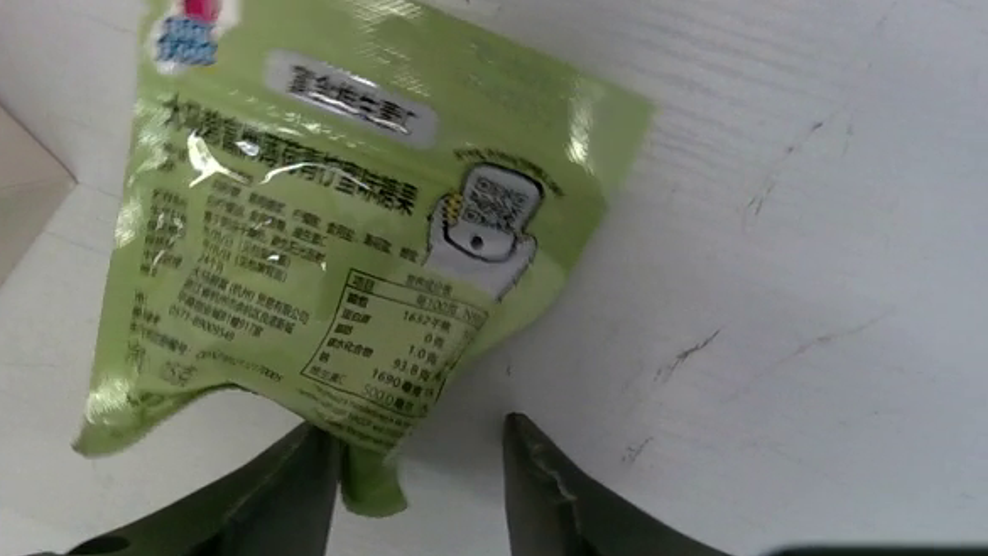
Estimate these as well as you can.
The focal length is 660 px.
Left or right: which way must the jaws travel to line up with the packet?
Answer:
left
